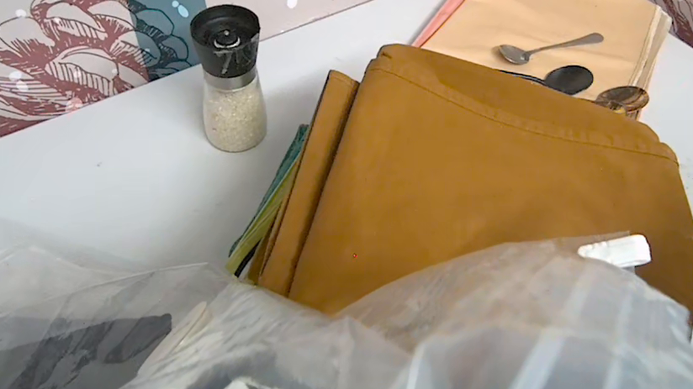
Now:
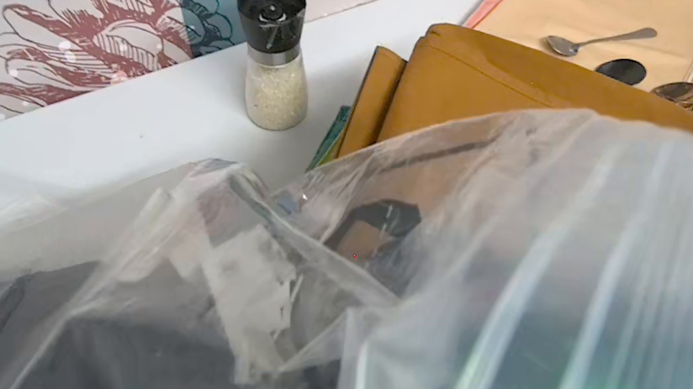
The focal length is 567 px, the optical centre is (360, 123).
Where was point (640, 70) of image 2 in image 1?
[588, 75]
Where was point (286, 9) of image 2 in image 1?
[240, 33]
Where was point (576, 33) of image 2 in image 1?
[527, 41]
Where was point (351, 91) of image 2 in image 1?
[308, 110]
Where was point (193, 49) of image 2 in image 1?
[149, 72]
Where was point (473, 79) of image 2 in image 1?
[424, 100]
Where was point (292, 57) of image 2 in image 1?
[248, 80]
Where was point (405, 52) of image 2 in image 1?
[358, 75]
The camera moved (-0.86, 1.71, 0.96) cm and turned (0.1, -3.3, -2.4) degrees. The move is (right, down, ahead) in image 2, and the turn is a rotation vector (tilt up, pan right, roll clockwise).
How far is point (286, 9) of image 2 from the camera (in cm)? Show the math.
In image 1: (240, 33)
Lens distortion: small, but non-square pixels can throw off triangulation
Depth: about 50.9 cm
